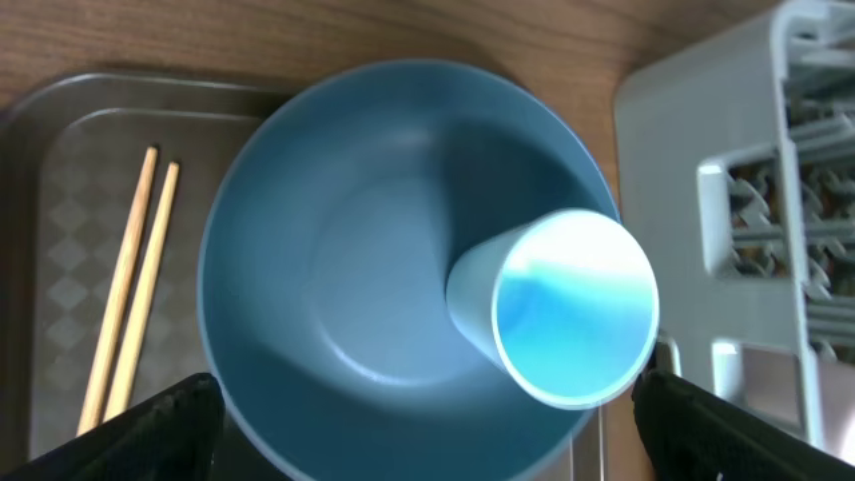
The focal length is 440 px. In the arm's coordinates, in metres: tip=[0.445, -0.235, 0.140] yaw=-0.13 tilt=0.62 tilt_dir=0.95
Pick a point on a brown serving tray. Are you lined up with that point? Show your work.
Brown serving tray: pixel (82, 127)
Where the gripper would land, going straight down: (343, 324)
Offset right in the picture: about -0.122 m
Offset up in the picture: about 0.092 m
Picture right, in the arm's axes = (cos(yaw), sin(yaw)) = (cos(-0.13), sin(-0.13)) = (0.992, -0.130)
Picture up, in the arm's axes = (-sin(yaw), cos(yaw)) = (0.130, 0.992)
Move = offset right * picture right + offset up * picture up = -0.122 * (0.992, -0.130) + 0.092 * (0.130, 0.992) = (-0.109, 0.107) m
Target = tip + move = (0.445, -0.235) + (-0.109, 0.107) = (0.336, -0.128) m
Distance to move = sqrt((-0.109)^2 + 0.107^2) = 0.153 m
Lined up (within 0.02 m)? 0.153 >= 0.02, so no
